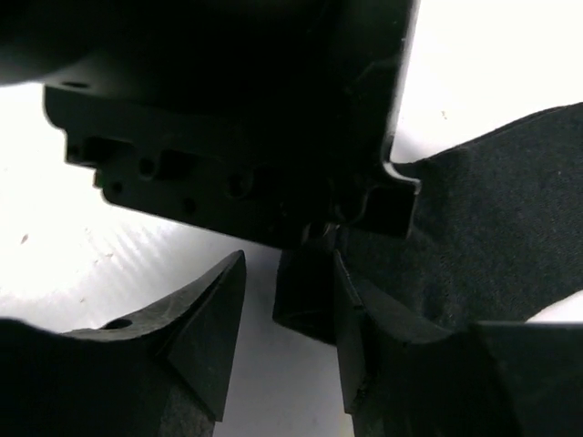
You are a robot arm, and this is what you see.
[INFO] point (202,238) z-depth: 6.1 inches
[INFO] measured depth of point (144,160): 2.8 inches
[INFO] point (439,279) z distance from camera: 6.2 inches
